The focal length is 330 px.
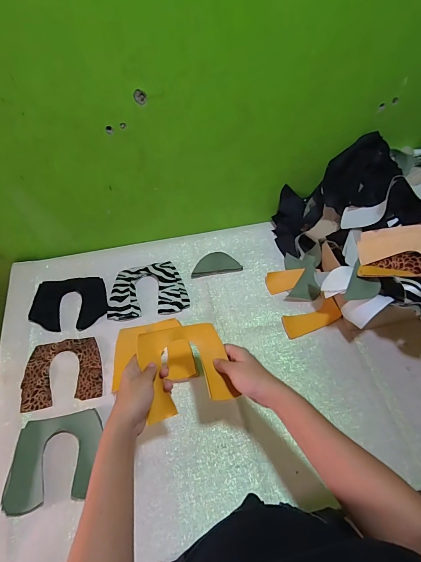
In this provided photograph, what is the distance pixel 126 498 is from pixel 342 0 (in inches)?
28.60

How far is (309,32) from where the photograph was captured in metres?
0.497

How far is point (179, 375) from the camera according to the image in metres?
0.599

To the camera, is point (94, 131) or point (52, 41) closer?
point (52, 41)

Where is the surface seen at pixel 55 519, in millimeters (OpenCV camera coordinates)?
(-238, 365, 502)

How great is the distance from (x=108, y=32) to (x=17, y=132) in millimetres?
220

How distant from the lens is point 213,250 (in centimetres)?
79.1

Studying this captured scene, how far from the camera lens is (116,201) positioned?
69.2 cm

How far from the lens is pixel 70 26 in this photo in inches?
17.58

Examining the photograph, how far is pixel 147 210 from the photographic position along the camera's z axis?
0.731 meters

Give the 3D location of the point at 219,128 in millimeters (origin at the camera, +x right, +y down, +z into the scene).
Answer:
(17, -283, 607)

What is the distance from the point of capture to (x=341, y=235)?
26.11 inches

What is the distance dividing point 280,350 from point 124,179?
0.457 meters

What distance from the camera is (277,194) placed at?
765 mm

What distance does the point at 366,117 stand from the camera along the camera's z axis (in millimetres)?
646

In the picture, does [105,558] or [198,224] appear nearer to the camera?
[105,558]

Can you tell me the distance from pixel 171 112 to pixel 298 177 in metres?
0.318

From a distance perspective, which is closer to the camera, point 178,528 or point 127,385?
point 127,385

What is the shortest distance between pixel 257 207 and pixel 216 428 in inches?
19.79

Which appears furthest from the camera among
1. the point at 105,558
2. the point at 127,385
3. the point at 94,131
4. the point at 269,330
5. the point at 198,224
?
the point at 198,224

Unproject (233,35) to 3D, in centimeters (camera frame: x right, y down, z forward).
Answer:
(3.4, -36.4, 48.5)

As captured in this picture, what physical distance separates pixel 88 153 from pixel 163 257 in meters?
0.273

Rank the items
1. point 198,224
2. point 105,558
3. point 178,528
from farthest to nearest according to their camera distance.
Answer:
point 198,224 → point 178,528 → point 105,558
